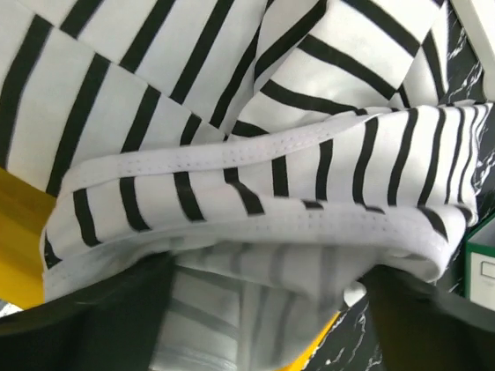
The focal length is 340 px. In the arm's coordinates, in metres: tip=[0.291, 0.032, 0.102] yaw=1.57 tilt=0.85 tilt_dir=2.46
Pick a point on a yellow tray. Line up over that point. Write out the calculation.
Yellow tray: at (18, 242)
Going straight down, the gripper lands at: (267, 259)
Gap right in the picture ≈ -0.087 m
Gap up in the picture ≈ 0.010 m
Picture right, in the arm's axes = (cos(yaw), sin(yaw)) = (cos(1.57), sin(1.57)) = (0.001, 1.000)
Picture up, in the arm's axes = (-sin(yaw), cos(yaw)) = (-1.000, 0.001)
Move = gap right * picture right + gap up * picture up = -0.087 * (0.001, 1.000) + 0.010 * (-1.000, 0.001) = (-0.010, -0.087) m
New position = tip + move = (0.291, 0.032) + (-0.010, -0.087) = (0.281, -0.055) m
Distance to move = sqrt((-0.010)^2 + (-0.087)^2) = 0.088 m
Lined up before the move (within 0.02 m)? 0.088 >= 0.02, so no
